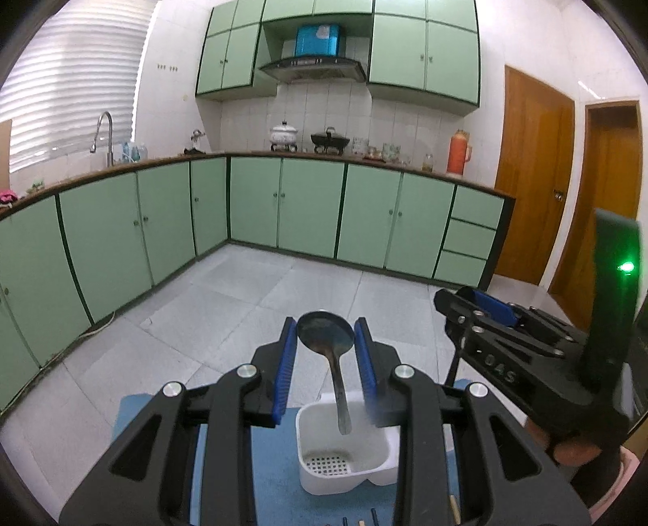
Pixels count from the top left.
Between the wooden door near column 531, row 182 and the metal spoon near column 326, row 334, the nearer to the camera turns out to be the metal spoon.
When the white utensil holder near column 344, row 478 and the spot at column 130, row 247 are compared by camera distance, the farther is the spot at column 130, row 247.
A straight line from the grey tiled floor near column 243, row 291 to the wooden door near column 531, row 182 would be 252 cm long.
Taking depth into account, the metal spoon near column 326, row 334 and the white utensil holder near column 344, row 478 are 12 cm apart.
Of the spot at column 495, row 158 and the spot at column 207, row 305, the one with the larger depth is the spot at column 495, row 158.
